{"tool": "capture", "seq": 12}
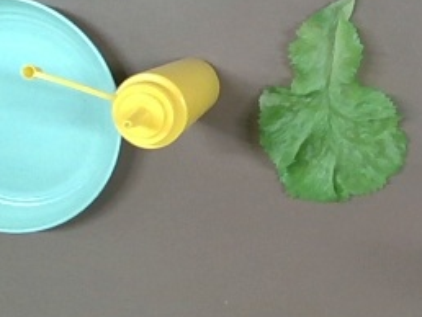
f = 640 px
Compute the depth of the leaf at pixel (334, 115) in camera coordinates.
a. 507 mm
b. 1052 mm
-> a
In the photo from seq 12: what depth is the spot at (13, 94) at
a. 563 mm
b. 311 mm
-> a
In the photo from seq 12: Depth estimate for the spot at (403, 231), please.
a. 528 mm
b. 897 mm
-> a
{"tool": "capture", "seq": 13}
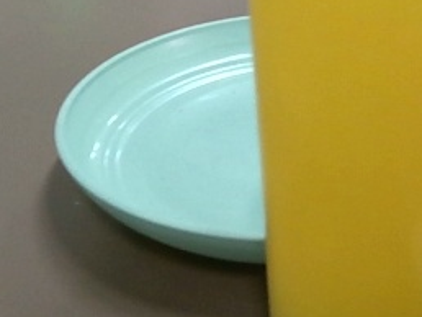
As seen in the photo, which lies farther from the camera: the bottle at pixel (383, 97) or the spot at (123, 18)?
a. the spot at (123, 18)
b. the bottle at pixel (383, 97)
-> a
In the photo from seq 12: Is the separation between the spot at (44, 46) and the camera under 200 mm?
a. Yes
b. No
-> b
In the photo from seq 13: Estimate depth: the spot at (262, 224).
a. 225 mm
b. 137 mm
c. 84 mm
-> a
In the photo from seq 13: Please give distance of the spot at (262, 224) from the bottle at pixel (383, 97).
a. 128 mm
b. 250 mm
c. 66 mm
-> a
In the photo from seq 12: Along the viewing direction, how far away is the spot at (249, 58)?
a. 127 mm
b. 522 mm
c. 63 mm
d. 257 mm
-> b
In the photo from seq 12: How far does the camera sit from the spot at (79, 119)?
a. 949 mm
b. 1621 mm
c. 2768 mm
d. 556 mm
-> d
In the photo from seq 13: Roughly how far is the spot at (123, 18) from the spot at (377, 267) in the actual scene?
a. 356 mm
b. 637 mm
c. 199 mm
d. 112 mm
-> a
